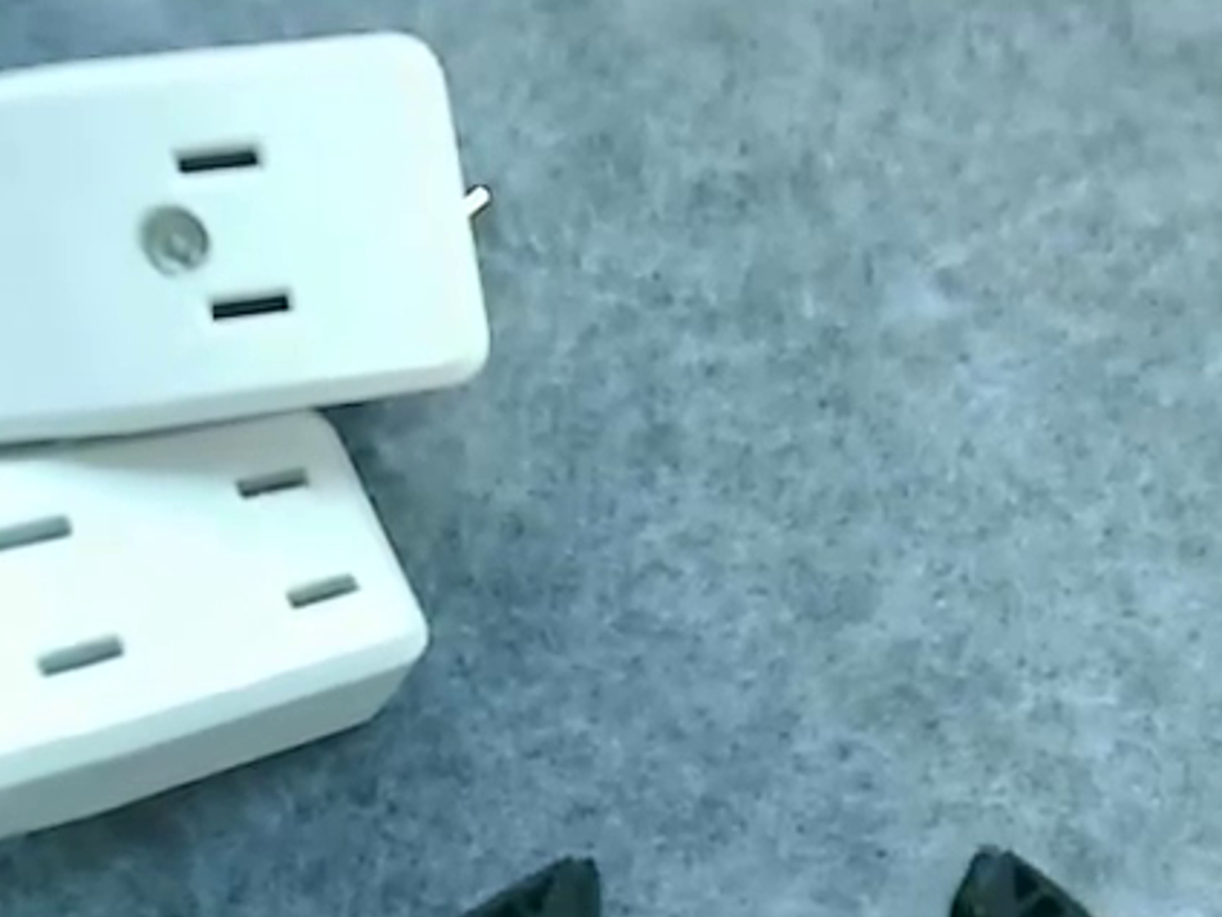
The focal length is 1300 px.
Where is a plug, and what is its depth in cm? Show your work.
Location: (139, 243)
Edge pixels: (95, 62), (149, 430)
Size in pixels = √((149 - 95)² + (430 - 62)²) = 372 px
True size ≈ 3.3 cm
Depth = focal length × true size / size in pixels = 1300 × 3.3 / 372 = 11.5 cm
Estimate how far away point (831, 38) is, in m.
0.171
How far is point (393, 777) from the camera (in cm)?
15.9
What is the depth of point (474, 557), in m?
0.163
